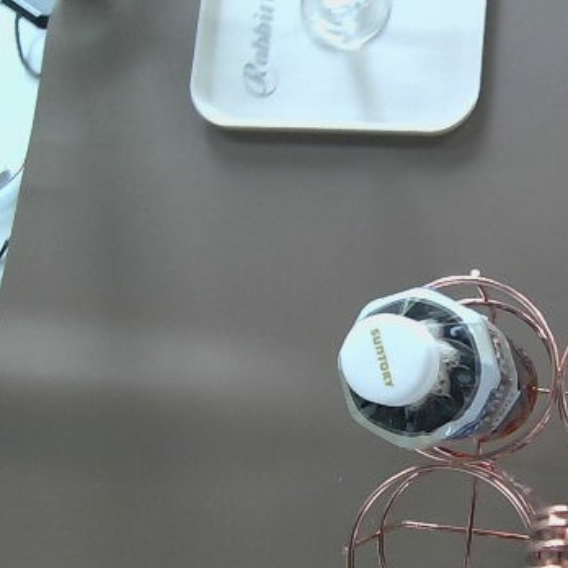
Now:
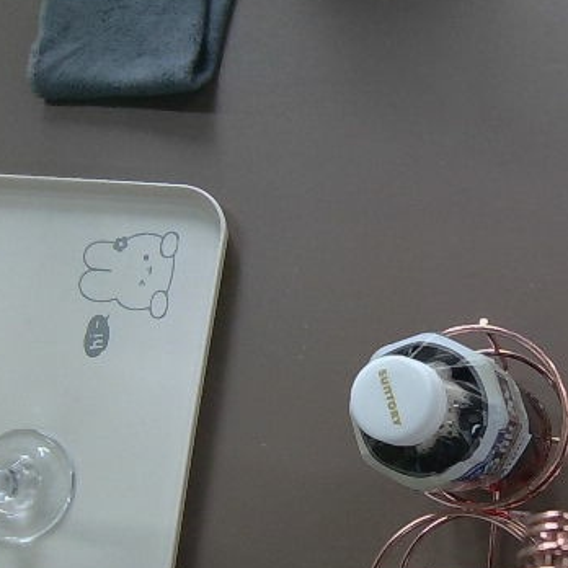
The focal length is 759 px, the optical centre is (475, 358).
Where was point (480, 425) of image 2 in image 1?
moved
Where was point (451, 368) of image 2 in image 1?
moved
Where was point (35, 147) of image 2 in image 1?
out of view
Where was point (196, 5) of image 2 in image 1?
out of view
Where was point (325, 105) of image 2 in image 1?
out of view
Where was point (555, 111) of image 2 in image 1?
out of view
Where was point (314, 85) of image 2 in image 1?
out of view
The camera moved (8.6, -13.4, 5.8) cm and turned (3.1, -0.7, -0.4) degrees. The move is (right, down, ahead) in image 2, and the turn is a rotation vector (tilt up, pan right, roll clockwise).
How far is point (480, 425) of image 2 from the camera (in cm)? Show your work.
Match in image 1: it moved, so can't triangulate
Depth ≈ 30.3 cm
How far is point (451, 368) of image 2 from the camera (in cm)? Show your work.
Match in image 1: it moved, so can't triangulate
Depth ≈ 30.0 cm
